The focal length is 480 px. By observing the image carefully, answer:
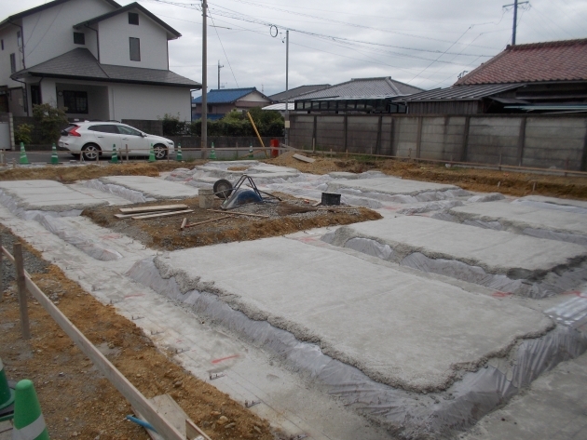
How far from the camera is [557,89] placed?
17.6 m

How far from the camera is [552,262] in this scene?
598 cm

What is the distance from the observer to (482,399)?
10.8ft

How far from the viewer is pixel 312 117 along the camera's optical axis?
828 inches

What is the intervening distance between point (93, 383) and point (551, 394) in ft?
11.0

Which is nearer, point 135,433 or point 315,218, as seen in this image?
point 135,433

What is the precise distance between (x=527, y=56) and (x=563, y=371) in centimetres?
1974

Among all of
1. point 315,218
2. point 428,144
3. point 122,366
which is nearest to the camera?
point 122,366

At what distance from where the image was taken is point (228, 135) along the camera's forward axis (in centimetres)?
2677

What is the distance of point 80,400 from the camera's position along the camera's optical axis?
3.20 m

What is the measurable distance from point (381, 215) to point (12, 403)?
25.1 feet

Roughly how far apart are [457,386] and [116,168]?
13.6 meters

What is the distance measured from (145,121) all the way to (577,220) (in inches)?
819

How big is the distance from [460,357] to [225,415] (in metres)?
1.79

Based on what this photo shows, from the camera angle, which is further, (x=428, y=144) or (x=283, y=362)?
(x=428, y=144)

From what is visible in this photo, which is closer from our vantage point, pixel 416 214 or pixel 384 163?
pixel 416 214

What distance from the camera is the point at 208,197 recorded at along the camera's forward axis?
30.7 feet

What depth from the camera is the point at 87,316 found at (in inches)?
182

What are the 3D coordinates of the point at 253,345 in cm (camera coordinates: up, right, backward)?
(-109, -34, -415)

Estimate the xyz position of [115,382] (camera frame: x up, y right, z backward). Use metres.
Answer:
(-0.94, -1.03, -2.77)

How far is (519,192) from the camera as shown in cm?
1281

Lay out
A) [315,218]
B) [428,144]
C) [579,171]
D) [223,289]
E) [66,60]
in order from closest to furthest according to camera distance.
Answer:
[223,289]
[315,218]
[579,171]
[428,144]
[66,60]

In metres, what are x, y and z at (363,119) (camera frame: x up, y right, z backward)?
(4.01, 2.80, -19.08)
